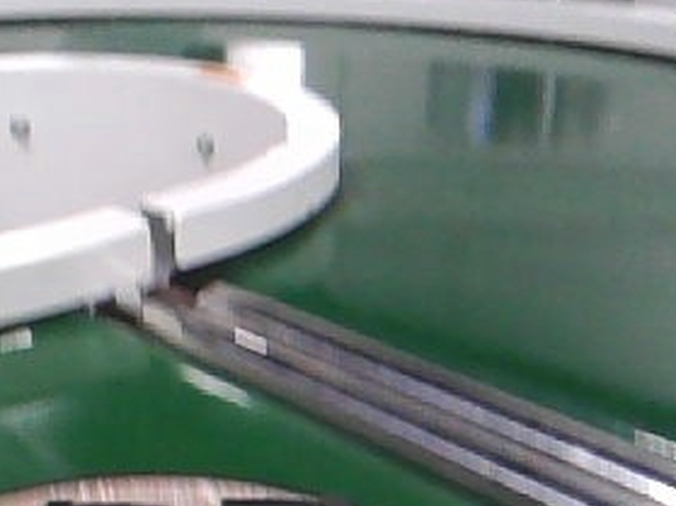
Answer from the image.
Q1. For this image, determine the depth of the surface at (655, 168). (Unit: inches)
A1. The camera is 35.8 in from the surface at (655, 168).

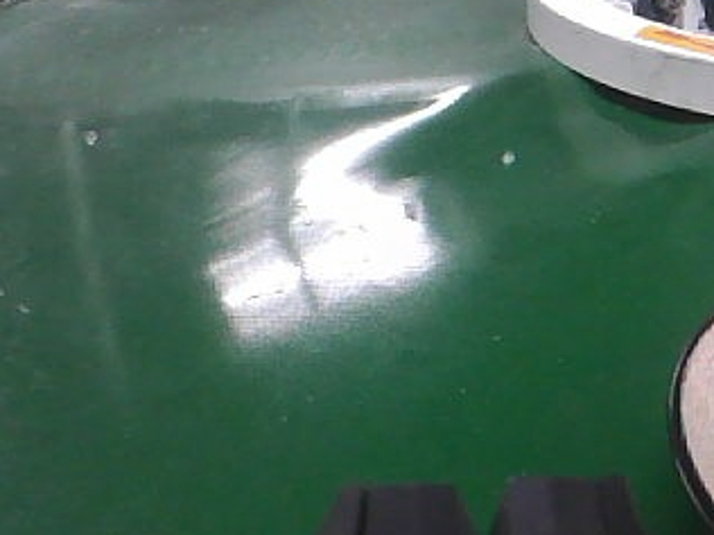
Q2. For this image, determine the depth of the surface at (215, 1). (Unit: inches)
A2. The camera is 38.0 in from the surface at (215, 1).

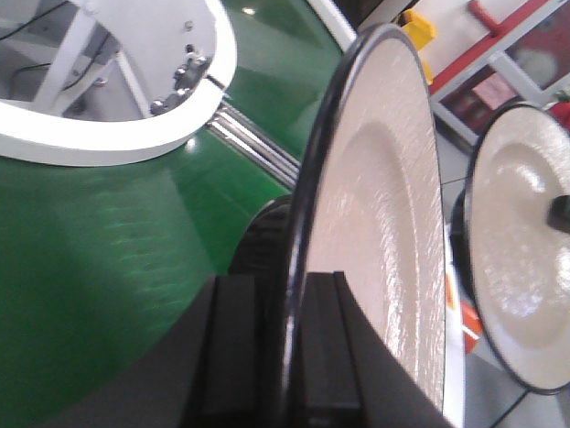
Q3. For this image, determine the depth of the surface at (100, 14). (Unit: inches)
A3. The camera is 36.0 in from the surface at (100, 14).

